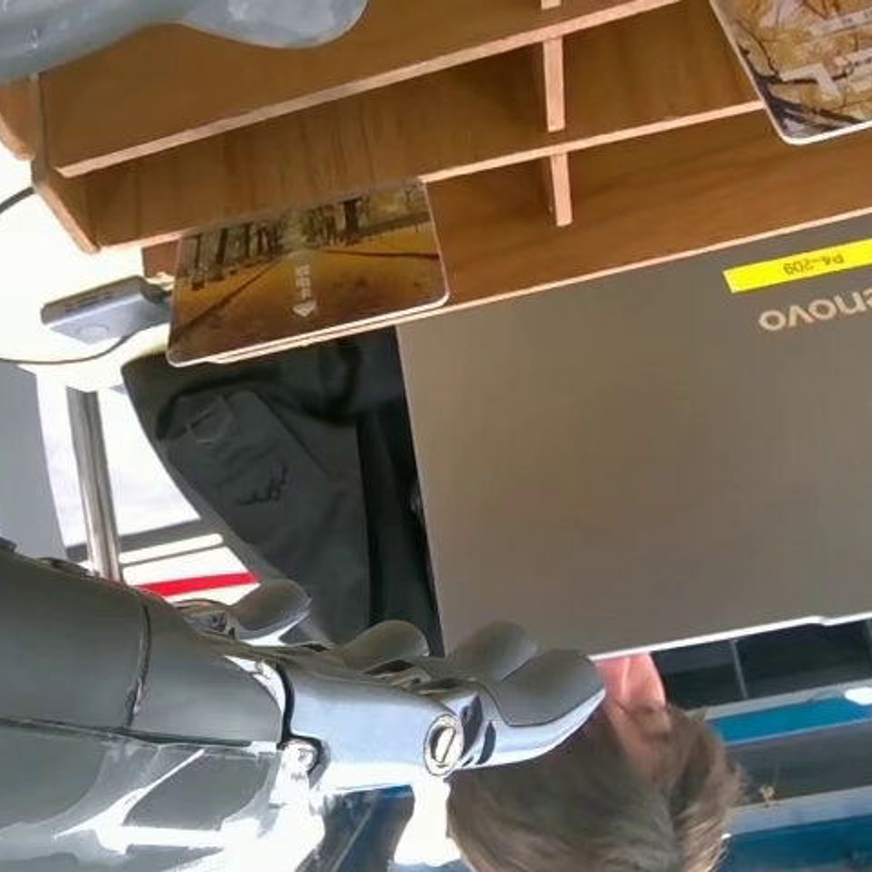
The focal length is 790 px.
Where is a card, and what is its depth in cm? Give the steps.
Position in the image: (295, 277)
Opposite edges: (172, 306), (437, 243)
Span in the image = √((437 - 172)² + (306 - 243)²) = 272 px
Actual span ≈ 5.4 cm
Distance from the camera = focal length × actual span / span in the image = 790 × 5.4 / 272 = 15.7 cm
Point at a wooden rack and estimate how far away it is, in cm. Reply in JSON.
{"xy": [573, 118], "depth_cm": 15.7}
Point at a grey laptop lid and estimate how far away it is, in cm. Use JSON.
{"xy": [707, 471], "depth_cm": 29.7}
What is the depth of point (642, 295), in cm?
33.8
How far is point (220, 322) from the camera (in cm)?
15.0
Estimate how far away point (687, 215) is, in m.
0.18
